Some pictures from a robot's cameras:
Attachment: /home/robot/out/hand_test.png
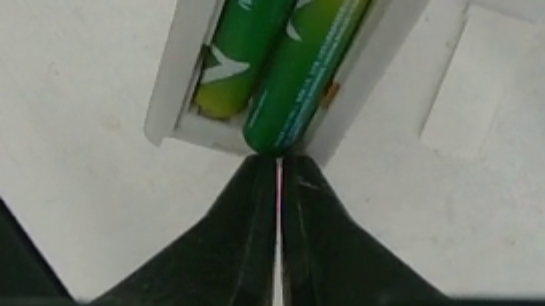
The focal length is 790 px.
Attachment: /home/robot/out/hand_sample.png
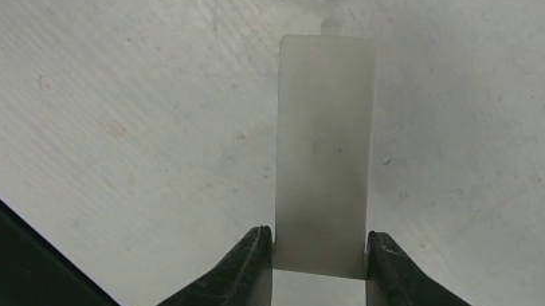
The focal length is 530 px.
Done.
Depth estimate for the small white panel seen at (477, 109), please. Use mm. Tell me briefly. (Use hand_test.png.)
The depth is 310 millimeters.
